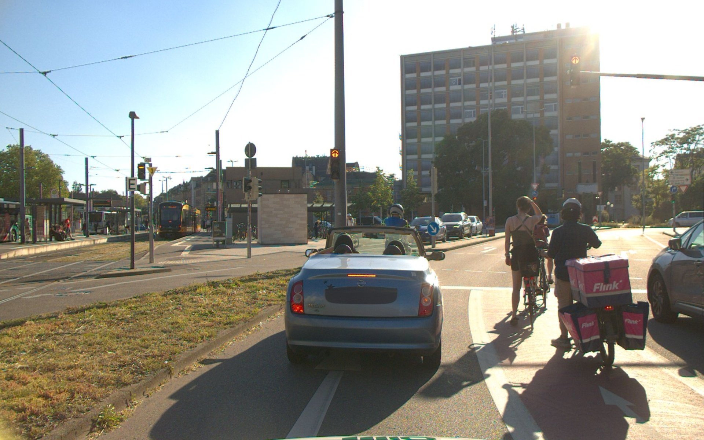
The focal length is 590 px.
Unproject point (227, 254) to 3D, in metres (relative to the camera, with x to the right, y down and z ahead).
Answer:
(-5.73, 1.59, 26.06)

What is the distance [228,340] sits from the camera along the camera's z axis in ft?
23.5

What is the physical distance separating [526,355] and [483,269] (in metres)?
11.0

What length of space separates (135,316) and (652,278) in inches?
312

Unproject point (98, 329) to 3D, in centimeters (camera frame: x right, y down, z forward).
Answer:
(-327, 136, 747)

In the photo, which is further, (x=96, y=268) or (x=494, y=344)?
(x=96, y=268)

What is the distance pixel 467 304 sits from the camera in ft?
34.5

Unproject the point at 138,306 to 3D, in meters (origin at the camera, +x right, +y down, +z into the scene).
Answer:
(-3.34, 1.31, 9.03)

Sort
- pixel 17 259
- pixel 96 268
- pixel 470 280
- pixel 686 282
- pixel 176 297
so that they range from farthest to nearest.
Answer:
pixel 17 259, pixel 96 268, pixel 470 280, pixel 176 297, pixel 686 282

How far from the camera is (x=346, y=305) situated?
5890 mm

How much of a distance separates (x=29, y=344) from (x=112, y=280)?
9.49 metres

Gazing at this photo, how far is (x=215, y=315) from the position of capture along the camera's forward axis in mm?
8401

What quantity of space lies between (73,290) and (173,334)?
7.81 m

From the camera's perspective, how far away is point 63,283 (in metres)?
15.7

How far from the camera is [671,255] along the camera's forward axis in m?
8.92

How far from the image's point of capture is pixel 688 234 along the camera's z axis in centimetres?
858

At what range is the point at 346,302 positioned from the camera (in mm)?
5795

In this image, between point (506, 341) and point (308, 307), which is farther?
point (506, 341)

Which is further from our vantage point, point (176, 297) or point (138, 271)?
point (138, 271)

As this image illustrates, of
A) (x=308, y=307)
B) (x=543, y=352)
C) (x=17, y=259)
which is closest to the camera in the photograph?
(x=308, y=307)

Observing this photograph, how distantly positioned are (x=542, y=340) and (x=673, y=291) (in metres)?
2.57

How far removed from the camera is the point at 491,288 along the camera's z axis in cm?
1296

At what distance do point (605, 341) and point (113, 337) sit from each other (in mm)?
5445
